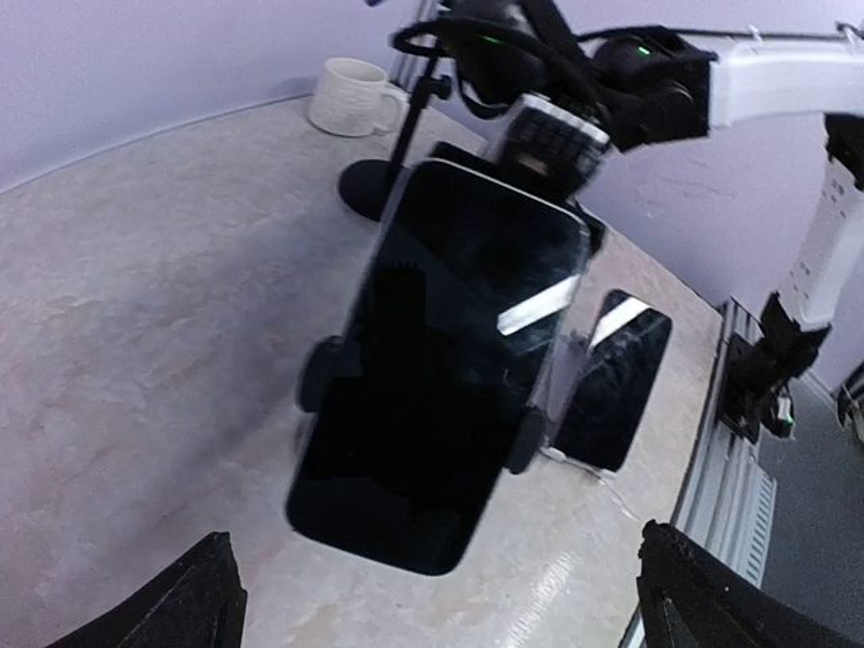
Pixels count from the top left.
(1) Do you know how far the fingertips are from the phone at (451, 330)? Tell me briefly.
Solution: The distance separating the phone at (451, 330) from the fingertips is 8.2 centimetres.
